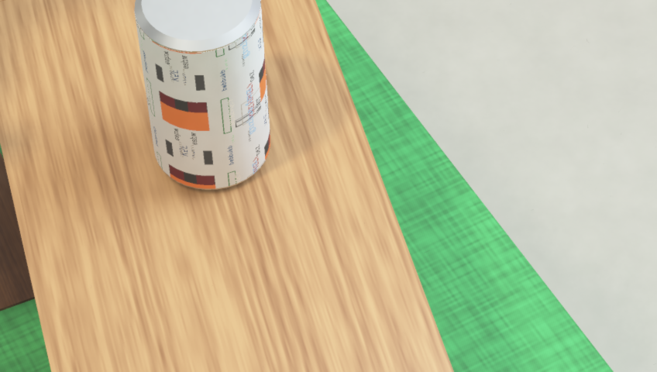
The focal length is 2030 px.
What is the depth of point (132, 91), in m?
1.18
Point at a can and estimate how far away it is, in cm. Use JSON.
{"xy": [205, 88], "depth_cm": 106.5}
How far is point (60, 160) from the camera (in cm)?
115.2
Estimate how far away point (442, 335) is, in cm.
129.7
